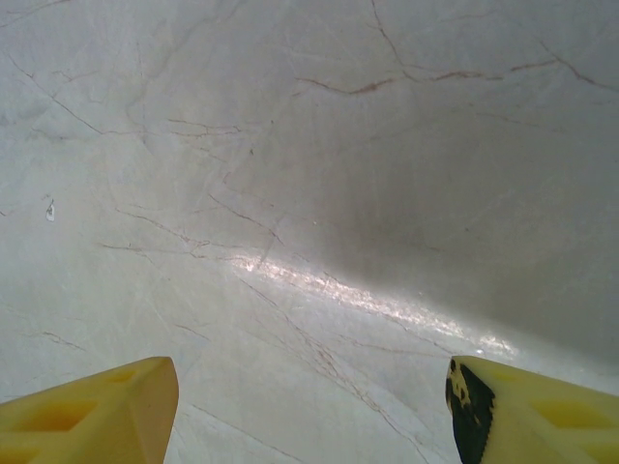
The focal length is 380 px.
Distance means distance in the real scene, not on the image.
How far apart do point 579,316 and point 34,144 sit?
0.723ft

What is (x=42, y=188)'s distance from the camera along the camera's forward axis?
17.8cm

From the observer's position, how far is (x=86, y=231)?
17.3 centimetres

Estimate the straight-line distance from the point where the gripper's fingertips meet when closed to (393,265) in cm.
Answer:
4.4

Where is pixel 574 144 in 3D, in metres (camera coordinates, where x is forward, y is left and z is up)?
(0.093, -0.066, 0.022)

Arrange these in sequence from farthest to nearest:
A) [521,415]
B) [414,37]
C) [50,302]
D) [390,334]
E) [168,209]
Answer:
[50,302]
[168,209]
[390,334]
[414,37]
[521,415]

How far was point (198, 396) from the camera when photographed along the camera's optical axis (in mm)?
168

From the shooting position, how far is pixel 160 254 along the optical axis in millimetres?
157

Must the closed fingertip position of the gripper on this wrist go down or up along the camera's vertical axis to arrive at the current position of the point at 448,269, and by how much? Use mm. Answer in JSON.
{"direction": "up", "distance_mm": 24}

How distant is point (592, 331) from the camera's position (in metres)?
0.100

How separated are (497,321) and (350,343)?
4.7 centimetres

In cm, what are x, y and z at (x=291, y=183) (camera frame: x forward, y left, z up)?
(12.6, 0.4, 1.7)

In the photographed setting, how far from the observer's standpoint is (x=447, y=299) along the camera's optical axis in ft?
0.374

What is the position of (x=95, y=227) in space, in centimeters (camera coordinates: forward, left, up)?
(17.0, 9.4, 0.3)

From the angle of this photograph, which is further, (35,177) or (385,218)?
(35,177)

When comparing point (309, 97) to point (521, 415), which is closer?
point (521, 415)

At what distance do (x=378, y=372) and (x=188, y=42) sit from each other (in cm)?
13.0

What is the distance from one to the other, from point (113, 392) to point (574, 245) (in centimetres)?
11.3

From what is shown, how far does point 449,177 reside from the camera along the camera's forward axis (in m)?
0.106

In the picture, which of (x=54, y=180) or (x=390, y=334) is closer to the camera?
(x=390, y=334)

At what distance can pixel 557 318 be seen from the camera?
0.103 metres

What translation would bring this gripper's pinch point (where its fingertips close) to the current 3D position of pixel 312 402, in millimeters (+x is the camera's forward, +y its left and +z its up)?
(51, -1, -29)

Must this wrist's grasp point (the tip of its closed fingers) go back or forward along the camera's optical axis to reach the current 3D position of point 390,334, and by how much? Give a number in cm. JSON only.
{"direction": "forward", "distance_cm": 3.1}

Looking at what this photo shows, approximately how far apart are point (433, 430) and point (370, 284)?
0.054 meters

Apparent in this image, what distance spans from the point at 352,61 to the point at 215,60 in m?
0.048

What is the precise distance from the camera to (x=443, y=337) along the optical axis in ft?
0.385

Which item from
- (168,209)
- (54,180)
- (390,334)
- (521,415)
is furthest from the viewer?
(54,180)
